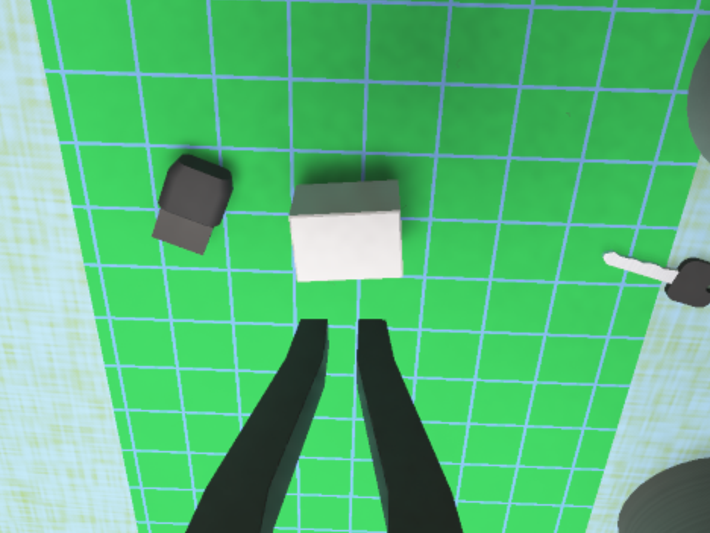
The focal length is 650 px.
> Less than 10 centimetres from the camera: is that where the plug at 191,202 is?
no
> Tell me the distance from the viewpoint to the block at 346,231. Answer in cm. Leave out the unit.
24.1
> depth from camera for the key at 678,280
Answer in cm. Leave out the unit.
27.8
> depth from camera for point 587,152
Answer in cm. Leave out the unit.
25.2
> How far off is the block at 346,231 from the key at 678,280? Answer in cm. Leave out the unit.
14.6
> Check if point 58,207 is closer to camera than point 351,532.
yes
